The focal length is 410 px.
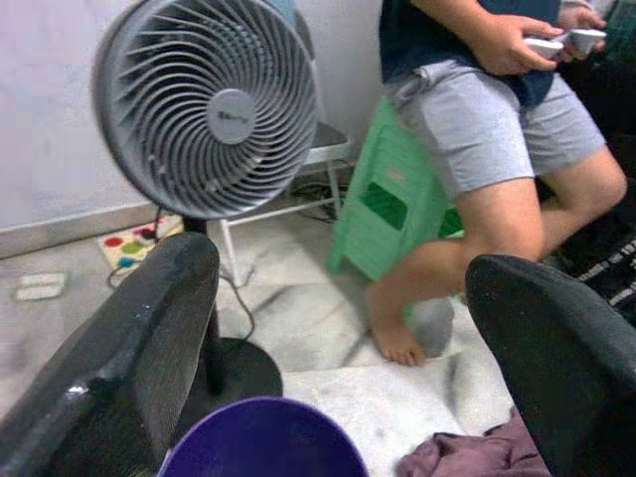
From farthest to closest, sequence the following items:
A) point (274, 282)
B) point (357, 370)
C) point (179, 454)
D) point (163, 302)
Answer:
point (274, 282), point (357, 370), point (179, 454), point (163, 302)

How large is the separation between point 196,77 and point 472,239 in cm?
54.6

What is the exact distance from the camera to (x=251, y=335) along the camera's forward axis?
40.18 inches

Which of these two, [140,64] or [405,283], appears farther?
[405,283]

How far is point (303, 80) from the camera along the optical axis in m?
0.500

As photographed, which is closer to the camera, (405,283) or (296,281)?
(405,283)

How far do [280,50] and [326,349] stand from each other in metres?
0.740

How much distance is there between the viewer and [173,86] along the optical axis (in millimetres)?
412

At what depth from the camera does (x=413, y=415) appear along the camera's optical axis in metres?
0.903

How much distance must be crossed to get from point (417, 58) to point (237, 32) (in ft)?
1.507

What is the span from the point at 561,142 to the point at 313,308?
2.378 ft

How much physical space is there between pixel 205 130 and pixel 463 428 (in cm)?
83.7

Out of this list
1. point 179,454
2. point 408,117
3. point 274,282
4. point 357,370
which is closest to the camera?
point 179,454

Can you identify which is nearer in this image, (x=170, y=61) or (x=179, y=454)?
(x=170, y=61)

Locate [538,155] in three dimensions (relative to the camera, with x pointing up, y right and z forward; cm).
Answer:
(19.4, 50.4, 93.1)

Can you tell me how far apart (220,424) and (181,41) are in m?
0.497

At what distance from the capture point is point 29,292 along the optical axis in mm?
1042

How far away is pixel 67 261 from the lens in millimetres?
1148

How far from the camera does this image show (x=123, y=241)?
1.235 meters

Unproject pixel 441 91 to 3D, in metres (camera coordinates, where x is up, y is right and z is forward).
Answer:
(0.276, 0.229, 0.757)

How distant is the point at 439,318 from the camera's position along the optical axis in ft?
3.638

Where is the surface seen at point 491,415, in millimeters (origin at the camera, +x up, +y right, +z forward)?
(-410, 398, 937)

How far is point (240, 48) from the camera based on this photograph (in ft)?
1.444
